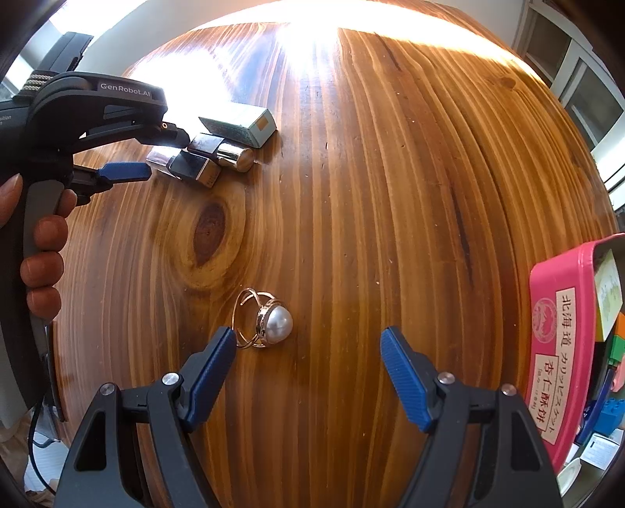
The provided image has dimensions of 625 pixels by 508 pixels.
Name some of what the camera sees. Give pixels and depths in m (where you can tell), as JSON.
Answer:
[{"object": "dark knot", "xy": [208, 230], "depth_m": 0.157}, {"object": "silver-capped lipstick", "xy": [225, 151], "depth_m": 0.149}, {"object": "pink tin box", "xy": [563, 347]}, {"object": "gold pearl ring", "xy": [269, 321]}]

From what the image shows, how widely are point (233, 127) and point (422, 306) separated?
176 millimetres

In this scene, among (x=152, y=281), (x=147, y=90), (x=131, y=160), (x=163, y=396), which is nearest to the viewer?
(x=163, y=396)

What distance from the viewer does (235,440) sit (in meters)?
0.122

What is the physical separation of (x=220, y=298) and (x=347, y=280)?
3.12 inches

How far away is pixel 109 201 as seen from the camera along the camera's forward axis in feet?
0.643

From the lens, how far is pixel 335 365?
12.4cm

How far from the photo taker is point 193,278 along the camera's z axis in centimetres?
15.1

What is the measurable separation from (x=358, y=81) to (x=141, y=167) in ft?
0.702

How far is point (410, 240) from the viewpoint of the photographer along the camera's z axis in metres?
0.132

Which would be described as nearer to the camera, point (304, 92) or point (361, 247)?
point (361, 247)

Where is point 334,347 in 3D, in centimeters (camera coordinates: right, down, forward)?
(1.4, 4.4, 12.6)

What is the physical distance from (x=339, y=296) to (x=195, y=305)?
0.094 meters

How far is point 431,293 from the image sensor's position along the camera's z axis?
0.403ft

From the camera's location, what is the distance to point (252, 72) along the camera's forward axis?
0.200 metres

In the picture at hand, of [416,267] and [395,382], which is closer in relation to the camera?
[395,382]

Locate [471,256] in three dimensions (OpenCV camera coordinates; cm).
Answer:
(10.0, -0.7, 12.2)

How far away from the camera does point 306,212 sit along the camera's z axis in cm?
14.7
